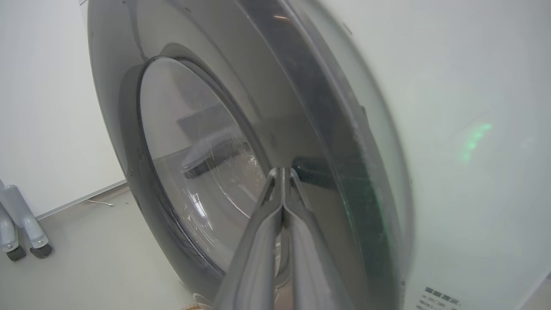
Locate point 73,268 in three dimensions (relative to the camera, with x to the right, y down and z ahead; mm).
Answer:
(-675, 323, 674)

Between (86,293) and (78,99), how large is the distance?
697 mm

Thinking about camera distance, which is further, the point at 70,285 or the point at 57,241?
the point at 57,241

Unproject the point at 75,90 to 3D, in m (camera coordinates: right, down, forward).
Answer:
(-0.760, -0.311, 0.768)

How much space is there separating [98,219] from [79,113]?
45.3cm

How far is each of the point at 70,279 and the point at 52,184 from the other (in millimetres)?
436

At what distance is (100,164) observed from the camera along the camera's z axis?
91.6cm

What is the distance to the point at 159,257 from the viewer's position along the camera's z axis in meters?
0.694

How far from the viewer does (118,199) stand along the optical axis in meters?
1.049

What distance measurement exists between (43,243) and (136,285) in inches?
17.84

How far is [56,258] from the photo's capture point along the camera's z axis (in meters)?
0.716

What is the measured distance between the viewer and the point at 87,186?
913 millimetres

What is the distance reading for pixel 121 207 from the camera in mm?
988

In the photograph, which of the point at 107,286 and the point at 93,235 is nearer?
the point at 107,286

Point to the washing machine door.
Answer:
[194, 163]

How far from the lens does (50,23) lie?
0.649 m

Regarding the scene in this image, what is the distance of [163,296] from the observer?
0.570m
